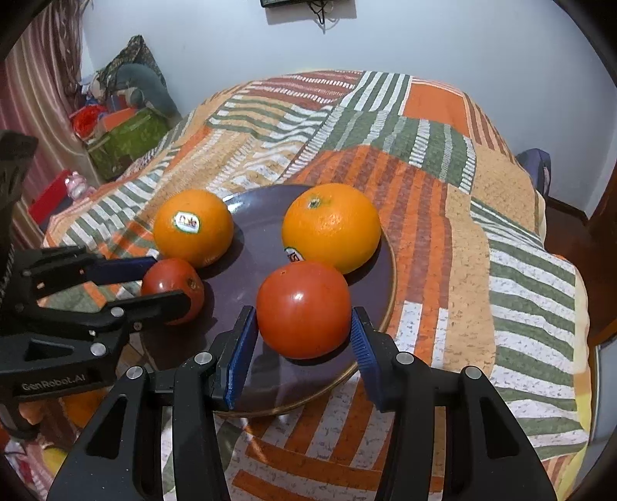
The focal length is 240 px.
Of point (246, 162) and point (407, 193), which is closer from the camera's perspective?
point (407, 193)

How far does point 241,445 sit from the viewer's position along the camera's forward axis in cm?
9.4

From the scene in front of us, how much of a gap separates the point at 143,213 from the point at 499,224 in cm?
41.9

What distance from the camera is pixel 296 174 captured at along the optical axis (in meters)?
0.247

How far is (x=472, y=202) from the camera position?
22.2 cm

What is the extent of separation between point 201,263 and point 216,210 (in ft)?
0.133

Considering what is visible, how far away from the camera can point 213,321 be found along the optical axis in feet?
0.503

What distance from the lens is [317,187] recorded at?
150 millimetres

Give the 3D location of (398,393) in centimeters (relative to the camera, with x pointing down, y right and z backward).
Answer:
(4.3, 3.0, -6.1)

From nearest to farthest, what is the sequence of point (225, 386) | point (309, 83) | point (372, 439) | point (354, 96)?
point (225, 386) → point (372, 439) → point (354, 96) → point (309, 83)

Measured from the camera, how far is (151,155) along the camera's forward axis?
2.291 feet

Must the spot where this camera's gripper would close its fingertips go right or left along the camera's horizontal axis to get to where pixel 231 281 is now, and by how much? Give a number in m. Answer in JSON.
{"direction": "left", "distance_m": 0.053}

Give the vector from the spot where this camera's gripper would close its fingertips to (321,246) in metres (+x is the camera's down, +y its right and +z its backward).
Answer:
(-0.041, 0.010, -0.001)

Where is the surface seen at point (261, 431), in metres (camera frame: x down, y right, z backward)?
(0.093, -0.021, -0.099)

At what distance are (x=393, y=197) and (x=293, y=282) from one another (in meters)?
0.168

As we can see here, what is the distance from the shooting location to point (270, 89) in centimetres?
36.3

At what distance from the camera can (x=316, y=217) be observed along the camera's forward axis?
13.4 cm

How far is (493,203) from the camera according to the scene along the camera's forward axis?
21.7 cm

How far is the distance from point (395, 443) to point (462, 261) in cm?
14.7

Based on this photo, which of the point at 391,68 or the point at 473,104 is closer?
the point at 473,104

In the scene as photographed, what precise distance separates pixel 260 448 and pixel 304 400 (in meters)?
0.039

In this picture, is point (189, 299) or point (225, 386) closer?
point (225, 386)

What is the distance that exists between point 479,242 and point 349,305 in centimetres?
13.3

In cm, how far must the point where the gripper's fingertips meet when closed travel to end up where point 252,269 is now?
6.6

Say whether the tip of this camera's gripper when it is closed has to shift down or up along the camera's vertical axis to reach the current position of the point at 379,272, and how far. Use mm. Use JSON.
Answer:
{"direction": "up", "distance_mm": 26}

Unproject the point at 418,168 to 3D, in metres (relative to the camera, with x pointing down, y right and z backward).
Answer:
(-0.100, 0.133, -0.236)

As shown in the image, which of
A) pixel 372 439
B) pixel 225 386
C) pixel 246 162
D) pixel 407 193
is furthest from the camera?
pixel 246 162
